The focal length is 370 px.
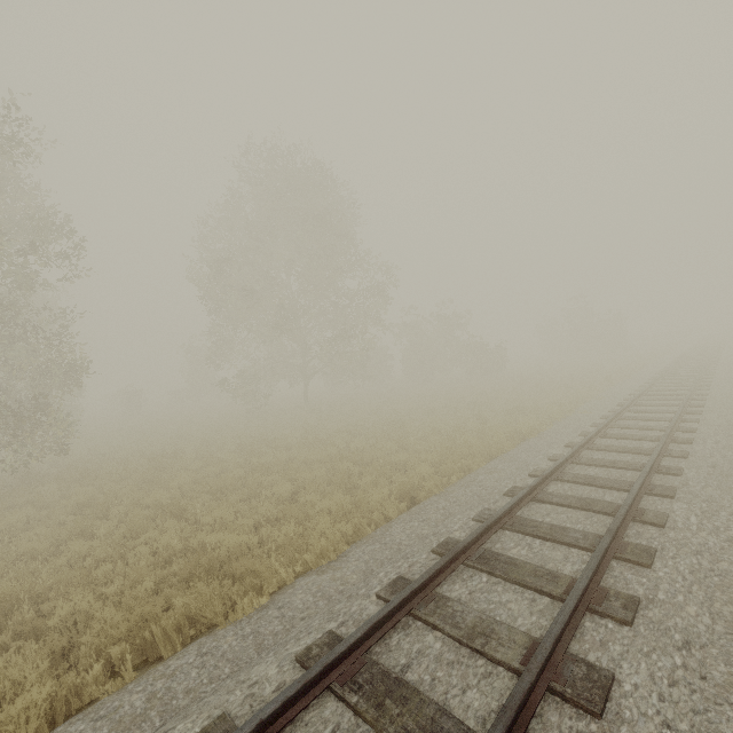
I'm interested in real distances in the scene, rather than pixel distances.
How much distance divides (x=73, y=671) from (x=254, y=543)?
9.16 ft

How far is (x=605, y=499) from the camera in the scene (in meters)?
6.61

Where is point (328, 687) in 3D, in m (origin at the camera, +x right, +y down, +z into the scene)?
(-0.36, 3.04, 3.46)

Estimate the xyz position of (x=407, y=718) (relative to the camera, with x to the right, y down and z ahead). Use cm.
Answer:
(34, 294, 306)

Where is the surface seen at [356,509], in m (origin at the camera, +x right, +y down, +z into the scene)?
(-0.21, 3.06, 7.87)

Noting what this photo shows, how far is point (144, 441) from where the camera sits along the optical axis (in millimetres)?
18922

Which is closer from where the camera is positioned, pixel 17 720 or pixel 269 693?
pixel 269 693

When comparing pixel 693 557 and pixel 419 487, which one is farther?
pixel 419 487

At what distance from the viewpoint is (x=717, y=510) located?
608cm

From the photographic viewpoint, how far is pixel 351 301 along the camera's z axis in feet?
78.5

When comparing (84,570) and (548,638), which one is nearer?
(548,638)

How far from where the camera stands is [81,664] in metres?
4.72

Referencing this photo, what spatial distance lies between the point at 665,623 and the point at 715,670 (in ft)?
1.51

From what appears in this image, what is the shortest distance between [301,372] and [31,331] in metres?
14.8

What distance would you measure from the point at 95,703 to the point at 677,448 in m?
11.6

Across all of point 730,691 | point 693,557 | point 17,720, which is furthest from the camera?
point 693,557

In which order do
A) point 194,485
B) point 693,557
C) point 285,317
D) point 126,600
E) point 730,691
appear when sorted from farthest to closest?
point 285,317
point 194,485
point 126,600
point 693,557
point 730,691

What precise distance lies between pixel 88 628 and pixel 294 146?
82.9 feet

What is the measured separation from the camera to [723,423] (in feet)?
35.3
